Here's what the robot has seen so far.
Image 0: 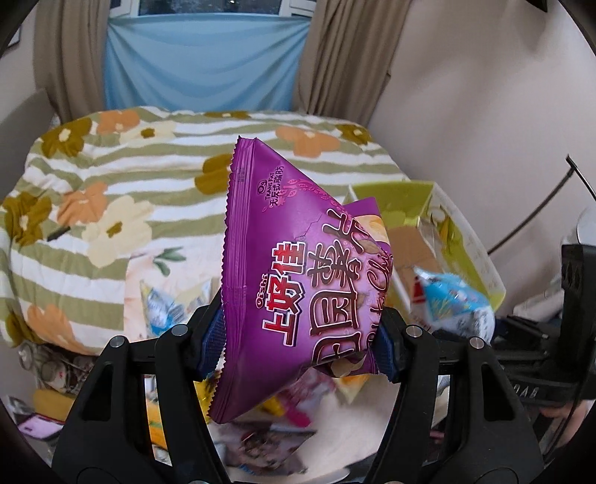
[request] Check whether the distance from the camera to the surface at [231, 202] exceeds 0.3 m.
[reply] No.
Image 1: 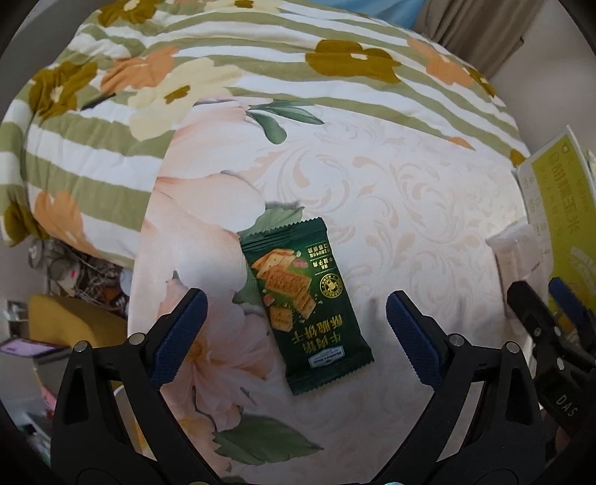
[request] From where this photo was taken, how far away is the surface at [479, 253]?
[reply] 0.165 m.
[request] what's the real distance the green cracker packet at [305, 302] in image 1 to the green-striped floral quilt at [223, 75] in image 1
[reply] 0.547 m.
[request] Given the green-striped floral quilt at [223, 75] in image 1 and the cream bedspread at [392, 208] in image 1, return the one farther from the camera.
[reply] The green-striped floral quilt.
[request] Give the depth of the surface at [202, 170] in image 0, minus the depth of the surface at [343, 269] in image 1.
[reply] 0.661 m.
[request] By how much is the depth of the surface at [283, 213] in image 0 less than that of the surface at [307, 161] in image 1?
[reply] 0.067 m.
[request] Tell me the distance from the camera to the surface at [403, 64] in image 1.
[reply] 0.532 m.
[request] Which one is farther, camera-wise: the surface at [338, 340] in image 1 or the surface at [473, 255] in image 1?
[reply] The surface at [473, 255] in image 1.
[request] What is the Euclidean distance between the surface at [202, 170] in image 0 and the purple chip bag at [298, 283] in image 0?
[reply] 0.843 m.
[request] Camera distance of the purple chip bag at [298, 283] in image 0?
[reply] 0.089 m.
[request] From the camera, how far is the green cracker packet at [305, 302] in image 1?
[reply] 0.129 m.
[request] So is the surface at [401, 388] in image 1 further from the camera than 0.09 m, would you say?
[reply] Yes.
